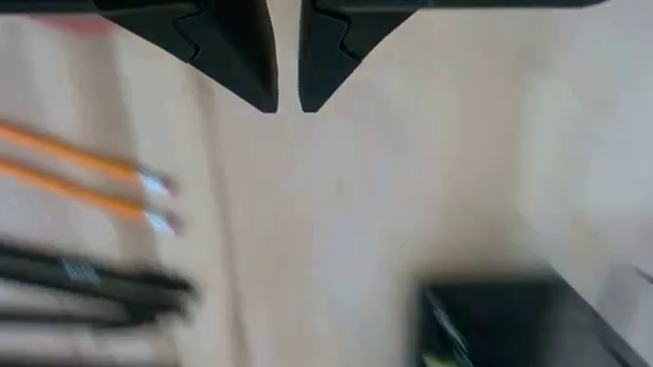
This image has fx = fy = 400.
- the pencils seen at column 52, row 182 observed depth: 23.6 cm.
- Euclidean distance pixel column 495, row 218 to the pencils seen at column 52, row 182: 27.2 cm.
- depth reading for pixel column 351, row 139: 23.5 cm.
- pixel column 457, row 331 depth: 25.8 cm.
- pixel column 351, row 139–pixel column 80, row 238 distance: 18.1 cm.
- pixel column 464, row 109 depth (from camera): 23.0 cm.
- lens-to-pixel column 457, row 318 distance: 25.7 cm.
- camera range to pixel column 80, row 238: 25.4 cm.
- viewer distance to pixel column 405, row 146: 23.7 cm.
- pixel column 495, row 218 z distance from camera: 25.8 cm.
